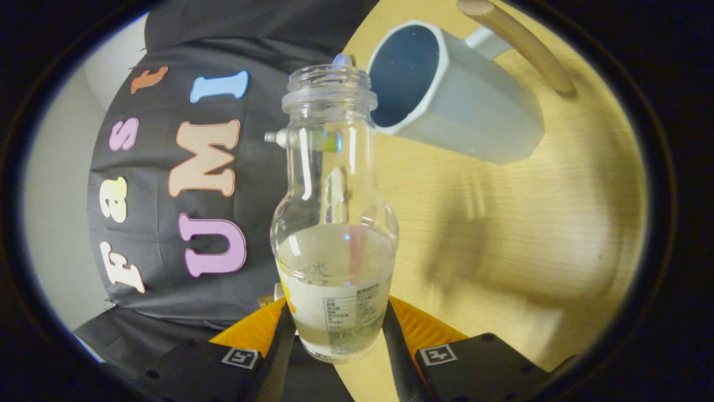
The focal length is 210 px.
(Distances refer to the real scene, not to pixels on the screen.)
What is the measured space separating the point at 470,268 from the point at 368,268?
0.163 metres

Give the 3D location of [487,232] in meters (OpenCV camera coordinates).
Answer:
(0.131, 0.033, 0.183)

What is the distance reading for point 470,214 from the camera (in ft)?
0.669

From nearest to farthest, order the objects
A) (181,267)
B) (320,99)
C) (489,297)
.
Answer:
(320,99) < (489,297) < (181,267)

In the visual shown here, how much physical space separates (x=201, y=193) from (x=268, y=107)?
0.500m

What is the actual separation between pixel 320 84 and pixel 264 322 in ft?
0.470

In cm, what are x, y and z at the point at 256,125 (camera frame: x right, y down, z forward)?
(-40.7, -36.9, 76.3)

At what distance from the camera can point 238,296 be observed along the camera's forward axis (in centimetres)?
76.4

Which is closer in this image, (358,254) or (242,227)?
(358,254)

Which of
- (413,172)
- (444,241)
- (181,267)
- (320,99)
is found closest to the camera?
(320,99)

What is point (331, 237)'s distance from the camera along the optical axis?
84 millimetres

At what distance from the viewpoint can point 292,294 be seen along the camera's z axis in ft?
0.304

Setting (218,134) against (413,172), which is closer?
(413,172)

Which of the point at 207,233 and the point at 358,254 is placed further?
the point at 207,233

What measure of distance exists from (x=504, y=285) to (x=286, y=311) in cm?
19.1

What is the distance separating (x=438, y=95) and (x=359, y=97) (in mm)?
33

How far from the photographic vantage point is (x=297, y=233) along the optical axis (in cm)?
8.5

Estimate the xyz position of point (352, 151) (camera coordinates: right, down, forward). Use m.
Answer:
(-0.002, -0.023, 0.086)

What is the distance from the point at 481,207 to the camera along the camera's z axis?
0.192 m

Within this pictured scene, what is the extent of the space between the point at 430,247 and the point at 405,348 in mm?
188

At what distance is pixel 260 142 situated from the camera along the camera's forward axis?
2.545ft

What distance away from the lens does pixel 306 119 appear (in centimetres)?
8.1

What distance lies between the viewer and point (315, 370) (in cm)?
47.8
